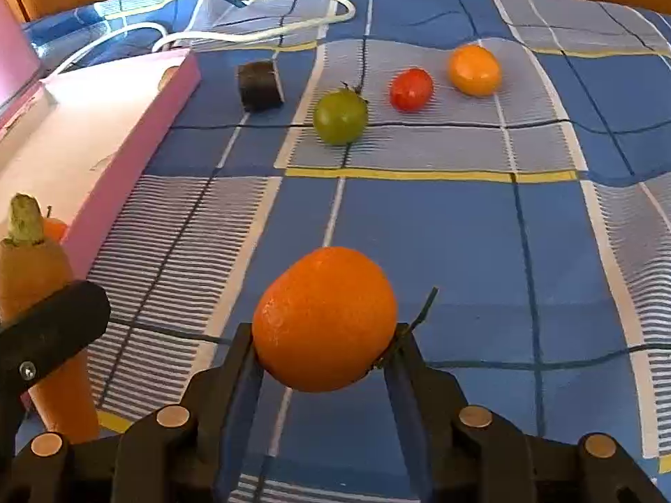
Query: To drag the small orange fruit at 475,70 away from the centre of the photo, which way should it be pulled, left or right?
Result: right
Query: If this were one lens of a stereo pair, which would show the larger disparity between left and right images: the green tomato at 341,115 or the orange mandarin at 325,319?
Result: the orange mandarin
Query: If the picture were mirrored horizontally, on which side of the orange mandarin at 325,319 would the small orange fruit at 475,70 show up, right or left?
Result: left
Query: If you packed items into a bag while scanning the picture left to right, would the red tomato at 410,89 go in after the dark cut chunk at 260,86?
Result: yes
Query: To make the orange mandarin at 325,319 as far from the camera as the small orange fruit at 475,70, which way would the orange mandarin at 325,319 need to move, away from the camera or toward the camera?
Result: away from the camera
